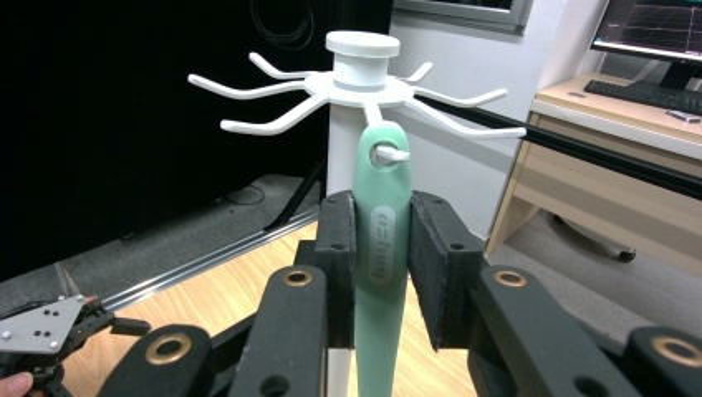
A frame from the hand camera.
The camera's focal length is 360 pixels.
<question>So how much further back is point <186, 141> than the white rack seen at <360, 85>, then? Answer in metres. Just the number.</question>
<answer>1.32</answer>
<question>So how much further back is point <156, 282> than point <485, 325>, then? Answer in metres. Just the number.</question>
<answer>1.28</answer>
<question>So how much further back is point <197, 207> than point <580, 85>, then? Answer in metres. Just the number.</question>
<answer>0.41</answer>
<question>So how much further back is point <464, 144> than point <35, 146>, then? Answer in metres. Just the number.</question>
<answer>0.40</answer>
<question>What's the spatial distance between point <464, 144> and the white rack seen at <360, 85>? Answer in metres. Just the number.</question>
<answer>1.46</answer>
